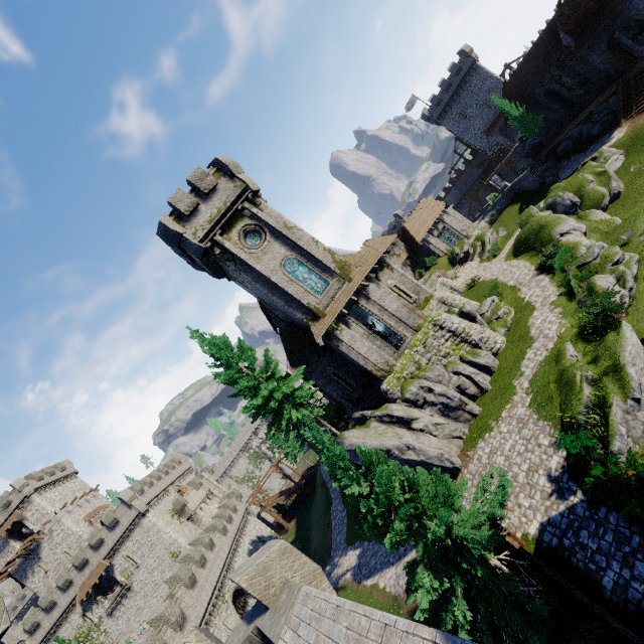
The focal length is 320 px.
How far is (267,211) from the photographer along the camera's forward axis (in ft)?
81.8

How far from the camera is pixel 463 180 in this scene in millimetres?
64375

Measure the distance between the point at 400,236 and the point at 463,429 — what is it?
34.2 m

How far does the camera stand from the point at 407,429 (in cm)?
2108

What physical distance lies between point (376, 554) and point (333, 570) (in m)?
7.52

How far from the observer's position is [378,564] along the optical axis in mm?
24875

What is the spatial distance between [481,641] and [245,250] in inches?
991

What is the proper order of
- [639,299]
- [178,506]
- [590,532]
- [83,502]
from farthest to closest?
[83,502] > [178,506] > [639,299] > [590,532]

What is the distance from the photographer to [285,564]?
7.70 meters

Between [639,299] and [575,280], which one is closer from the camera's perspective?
[639,299]

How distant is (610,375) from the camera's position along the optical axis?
1343cm

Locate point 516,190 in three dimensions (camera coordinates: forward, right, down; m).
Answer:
(42.72, 25.83, -17.42)

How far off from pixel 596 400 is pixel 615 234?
51.9 feet

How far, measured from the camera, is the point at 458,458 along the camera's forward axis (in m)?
19.4

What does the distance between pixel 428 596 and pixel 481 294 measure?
1022 inches

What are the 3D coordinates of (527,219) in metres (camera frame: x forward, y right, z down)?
(30.22, 19.31, -9.59)

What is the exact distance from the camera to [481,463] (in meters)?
17.7

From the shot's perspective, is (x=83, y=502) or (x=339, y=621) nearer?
(x=339, y=621)

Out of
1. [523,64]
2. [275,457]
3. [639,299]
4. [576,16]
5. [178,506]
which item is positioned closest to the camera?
[639,299]

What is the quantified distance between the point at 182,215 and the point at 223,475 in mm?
73106

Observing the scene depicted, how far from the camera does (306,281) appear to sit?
2420 centimetres

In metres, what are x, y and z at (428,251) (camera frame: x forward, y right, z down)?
(45.34, 14.95, -9.99)

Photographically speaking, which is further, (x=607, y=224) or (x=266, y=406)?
(x=607, y=224)
